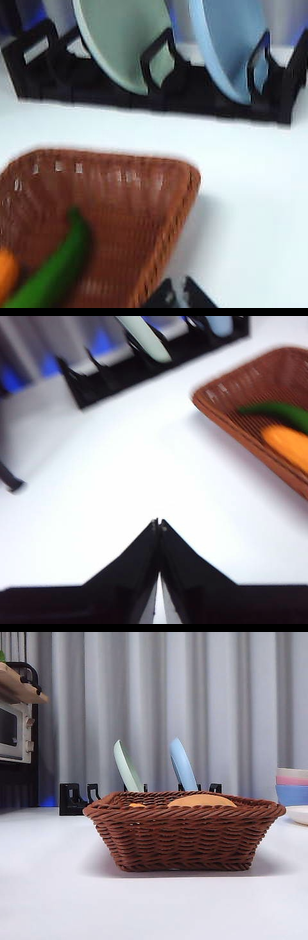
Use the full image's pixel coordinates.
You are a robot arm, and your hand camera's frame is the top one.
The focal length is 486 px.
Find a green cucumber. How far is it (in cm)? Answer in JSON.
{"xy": [49, 275], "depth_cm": 38.6}
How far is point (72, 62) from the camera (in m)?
0.740
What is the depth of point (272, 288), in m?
0.413
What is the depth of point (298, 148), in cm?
56.1
